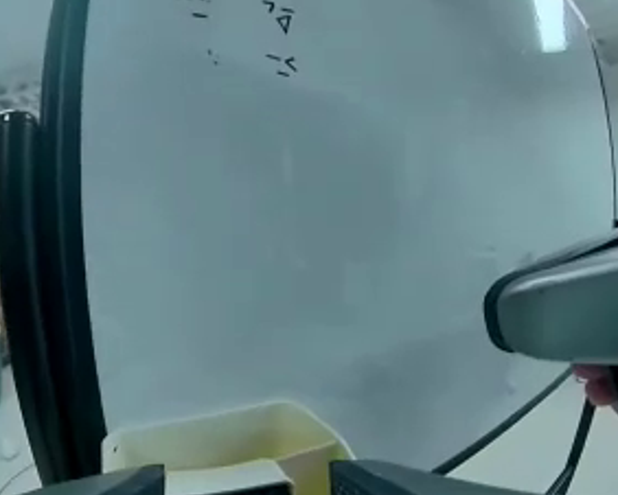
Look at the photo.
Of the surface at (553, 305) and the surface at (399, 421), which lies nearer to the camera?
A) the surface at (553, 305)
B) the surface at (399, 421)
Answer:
A
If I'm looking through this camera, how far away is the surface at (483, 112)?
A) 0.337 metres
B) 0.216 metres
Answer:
A
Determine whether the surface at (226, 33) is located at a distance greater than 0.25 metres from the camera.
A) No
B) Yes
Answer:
A
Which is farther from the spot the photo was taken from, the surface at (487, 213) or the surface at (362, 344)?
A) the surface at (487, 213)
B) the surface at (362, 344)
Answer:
A
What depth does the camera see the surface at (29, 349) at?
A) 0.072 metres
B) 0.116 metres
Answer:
B
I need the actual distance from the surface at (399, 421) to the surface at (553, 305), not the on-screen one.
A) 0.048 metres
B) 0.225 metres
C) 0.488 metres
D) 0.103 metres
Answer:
B
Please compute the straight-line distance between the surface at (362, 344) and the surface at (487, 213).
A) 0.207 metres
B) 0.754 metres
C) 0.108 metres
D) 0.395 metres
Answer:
A
